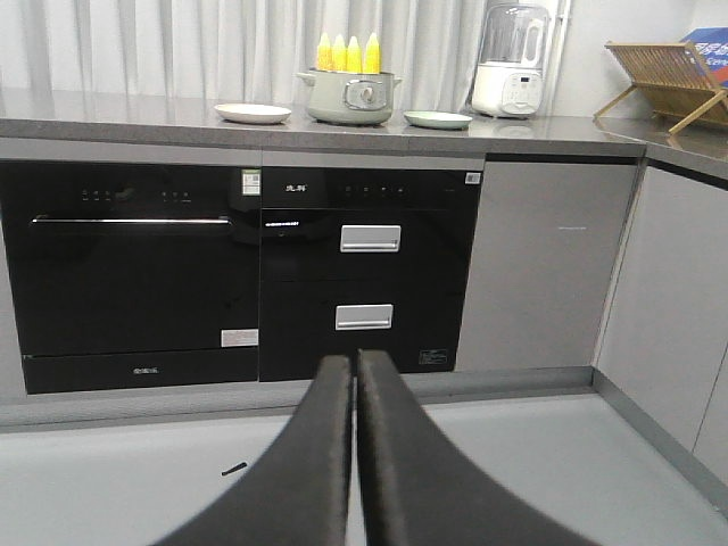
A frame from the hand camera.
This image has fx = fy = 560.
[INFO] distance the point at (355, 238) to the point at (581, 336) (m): 0.81
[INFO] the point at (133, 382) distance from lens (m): 1.52
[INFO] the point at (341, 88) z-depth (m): 1.44
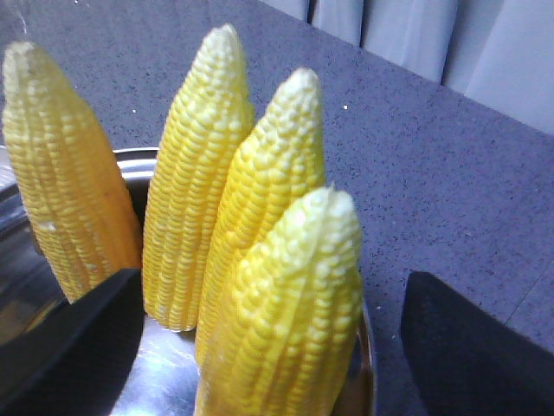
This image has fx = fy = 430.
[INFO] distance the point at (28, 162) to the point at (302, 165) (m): 0.12
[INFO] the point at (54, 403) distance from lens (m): 0.07
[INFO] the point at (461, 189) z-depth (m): 0.40
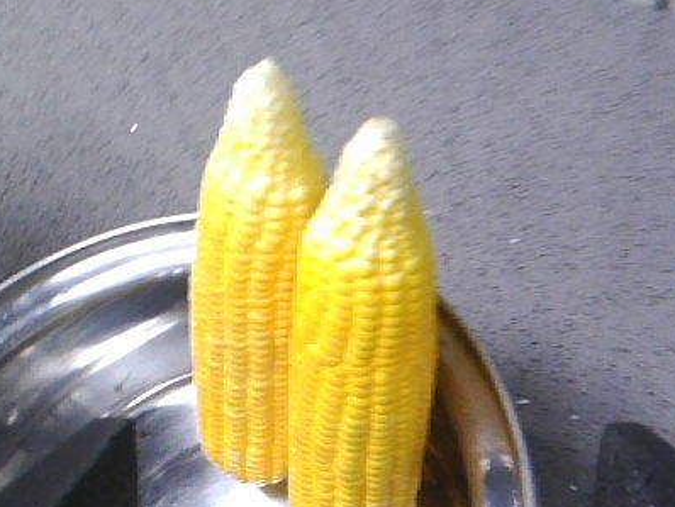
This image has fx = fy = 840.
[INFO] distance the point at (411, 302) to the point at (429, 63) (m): 0.35
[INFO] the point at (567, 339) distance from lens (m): 0.41
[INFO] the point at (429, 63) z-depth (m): 0.55
